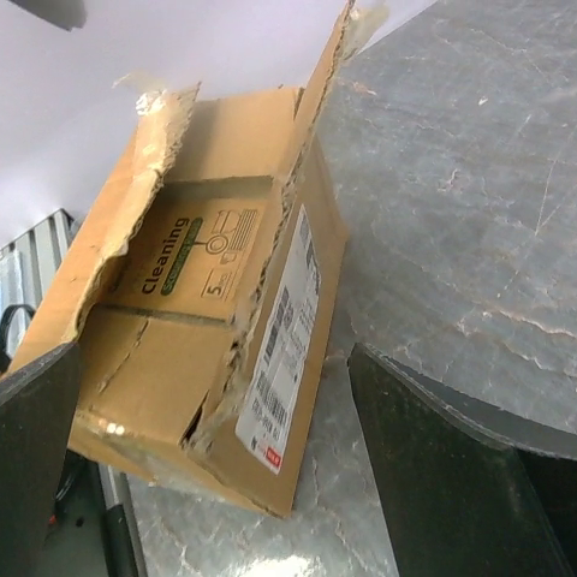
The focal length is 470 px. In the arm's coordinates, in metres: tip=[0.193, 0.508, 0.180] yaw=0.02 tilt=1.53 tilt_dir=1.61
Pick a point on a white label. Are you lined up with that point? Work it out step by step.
White label: pixel (263, 426)
Going straight down, the gripper lands at: (336, 486)
Offset right in the picture ≈ -0.017 m
Offset up in the picture ≈ 0.013 m
Picture right, in the arm's axes = (cos(yaw), sin(yaw)) = (cos(0.02), sin(0.02)) = (1.000, 0.020)
Picture up, in the arm's axes = (-sin(yaw), cos(yaw)) = (-0.020, 1.000)
Move = offset right × picture right + offset up × picture up = -0.017 × (1.000, 0.020) + 0.013 × (-0.020, 1.000) = (-0.017, 0.013) m
Target = tip + move = (0.193, 0.508) + (-0.017, 0.013) = (0.176, 0.521) m
Distance to move = √((-0.017)² + 0.013²) = 0.021 m
Lined up (within 0.02 m)? 0.021 ≥ 0.02, so no
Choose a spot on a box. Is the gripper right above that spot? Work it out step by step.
Box: pixel (194, 289)
Going straight down, the gripper lands at: (336, 486)
Offset right in the picture ≈ -0.035 m
Offset up in the picture ≈ 0.073 m
Picture right, in the arm's axes = (cos(yaw), sin(yaw)) = (cos(0.02), sin(0.02)) = (1.000, 0.020)
Picture up, in the arm's axes = (-sin(yaw), cos(yaw)) = (-0.020, 1.000)
Move = offset right × picture right + offset up × picture up = -0.035 × (1.000, 0.020) + 0.073 × (-0.020, 1.000) = (-0.036, 0.072) m
Target = tip + move = (0.193, 0.508) + (-0.036, 0.072) = (0.157, 0.580) m
Distance to move = √((-0.036)² + 0.072²) = 0.080 m
Lined up (within 0.02 m)? 0.080 ≥ 0.02, so no
